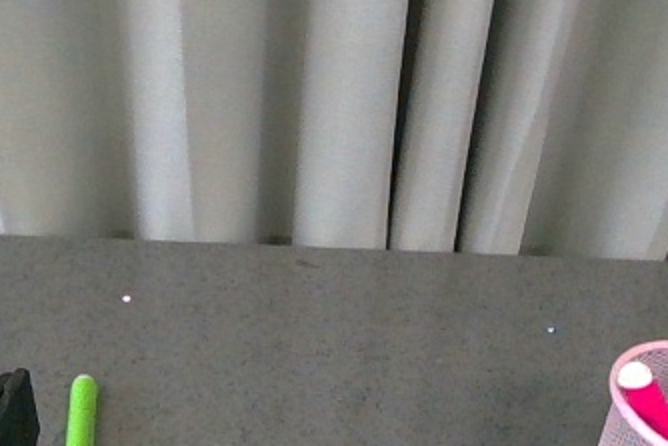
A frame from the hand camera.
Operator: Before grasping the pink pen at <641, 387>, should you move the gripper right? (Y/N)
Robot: Y
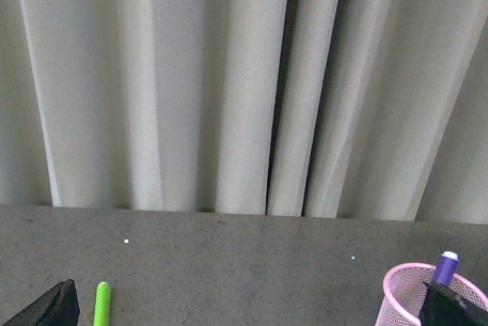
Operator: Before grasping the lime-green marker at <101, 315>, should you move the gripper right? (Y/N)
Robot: N
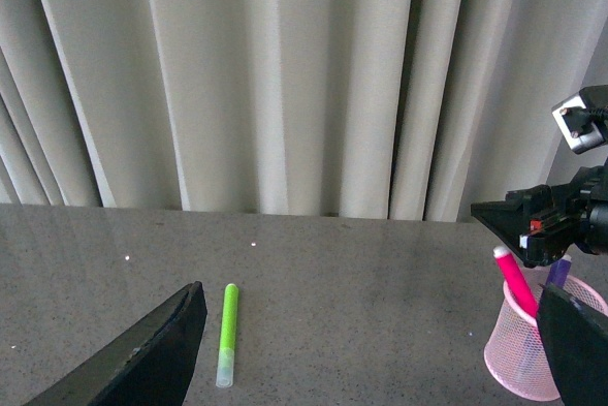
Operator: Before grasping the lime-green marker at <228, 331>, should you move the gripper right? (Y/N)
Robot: N
